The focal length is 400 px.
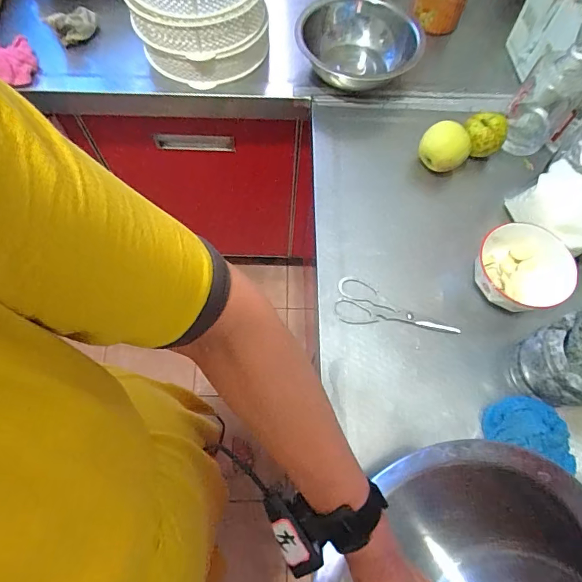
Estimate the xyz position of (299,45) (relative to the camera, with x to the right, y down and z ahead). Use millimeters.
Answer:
(14, -406, 659)

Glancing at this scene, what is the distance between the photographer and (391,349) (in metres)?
0.54

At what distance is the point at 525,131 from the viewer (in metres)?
0.67

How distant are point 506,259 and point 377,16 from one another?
48.9cm

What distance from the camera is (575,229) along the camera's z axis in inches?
21.43

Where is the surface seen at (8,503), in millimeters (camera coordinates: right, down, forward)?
(-117, 88, 165)

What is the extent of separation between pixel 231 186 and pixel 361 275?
0.49m

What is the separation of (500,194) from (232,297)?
1.848ft

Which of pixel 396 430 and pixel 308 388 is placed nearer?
pixel 308 388

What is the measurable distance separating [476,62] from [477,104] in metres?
0.13

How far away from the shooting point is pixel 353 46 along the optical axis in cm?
76.3

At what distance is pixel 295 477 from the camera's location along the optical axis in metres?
0.31

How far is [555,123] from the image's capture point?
641 millimetres

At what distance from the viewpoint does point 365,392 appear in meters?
0.52

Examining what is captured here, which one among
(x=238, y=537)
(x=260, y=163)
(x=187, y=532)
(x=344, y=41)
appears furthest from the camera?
(x=238, y=537)

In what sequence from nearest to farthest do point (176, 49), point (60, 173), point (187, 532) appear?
point (60, 173), point (187, 532), point (176, 49)

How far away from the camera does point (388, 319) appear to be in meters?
0.56

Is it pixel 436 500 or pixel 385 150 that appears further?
pixel 385 150

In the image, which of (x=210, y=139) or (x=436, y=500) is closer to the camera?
(x=436, y=500)

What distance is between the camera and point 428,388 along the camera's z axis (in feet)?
1.74

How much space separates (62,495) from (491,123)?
709 millimetres

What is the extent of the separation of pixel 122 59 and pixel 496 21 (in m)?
0.73

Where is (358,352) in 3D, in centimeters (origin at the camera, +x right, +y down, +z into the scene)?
(9.2, 8.3, 53.7)
